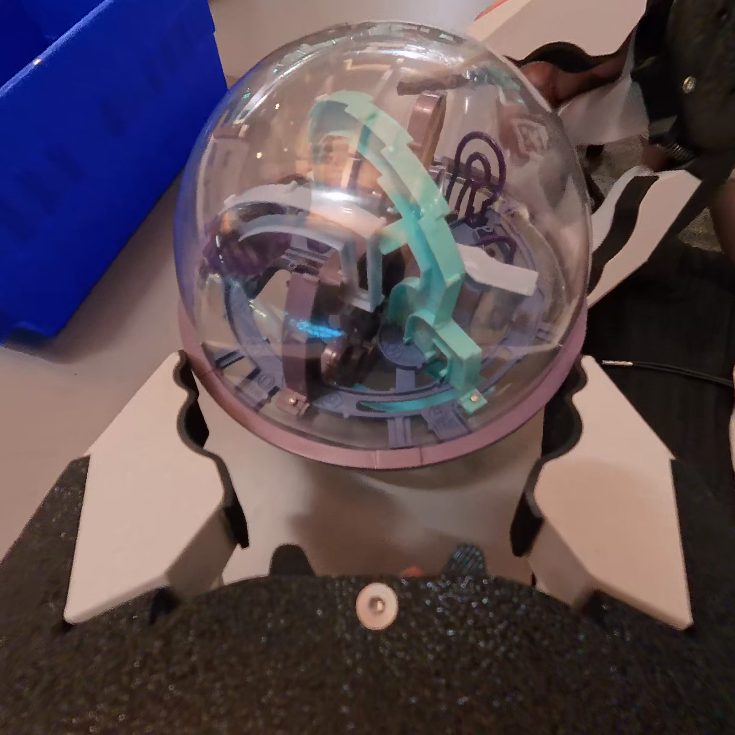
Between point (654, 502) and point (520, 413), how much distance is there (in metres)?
0.045

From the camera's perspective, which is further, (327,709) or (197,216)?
(197,216)

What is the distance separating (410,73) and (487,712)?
5.67 inches

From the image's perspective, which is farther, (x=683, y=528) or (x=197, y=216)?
(x=197, y=216)

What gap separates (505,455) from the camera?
195 millimetres

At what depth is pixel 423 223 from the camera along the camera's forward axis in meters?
0.092

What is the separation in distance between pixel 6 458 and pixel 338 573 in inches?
7.97

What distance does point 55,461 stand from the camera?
201mm

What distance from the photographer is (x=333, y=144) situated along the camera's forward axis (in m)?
0.099

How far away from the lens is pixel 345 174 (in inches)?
3.83

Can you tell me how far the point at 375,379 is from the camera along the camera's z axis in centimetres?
10.3

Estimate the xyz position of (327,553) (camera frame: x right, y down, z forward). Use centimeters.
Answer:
(-2.0, 9.8, 17.8)

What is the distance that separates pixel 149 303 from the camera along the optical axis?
9.61 inches

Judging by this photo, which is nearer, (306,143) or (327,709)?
(327,709)

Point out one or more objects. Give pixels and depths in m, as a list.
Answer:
- maze ball (380, 240): 0.094 m
- pale table (27, 406): 0.215 m
- blue bin (75, 179): 0.214 m

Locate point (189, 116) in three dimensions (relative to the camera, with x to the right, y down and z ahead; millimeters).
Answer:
(-144, -204, 286)

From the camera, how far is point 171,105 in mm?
266

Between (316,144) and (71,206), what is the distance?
0.673 feet
